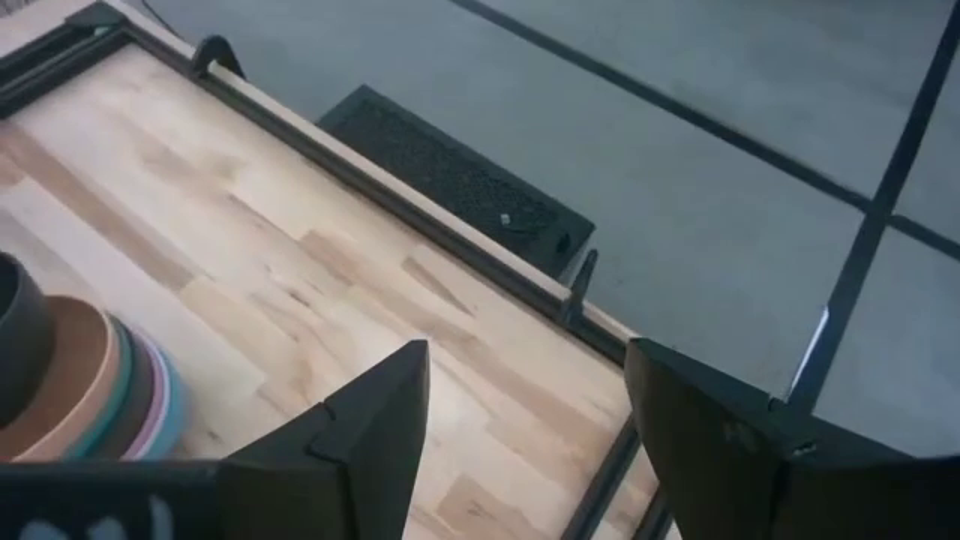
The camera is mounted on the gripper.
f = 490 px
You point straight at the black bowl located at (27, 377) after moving 300 millimeters left and 115 millimeters down.
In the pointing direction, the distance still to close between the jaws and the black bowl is 168 millimeters.
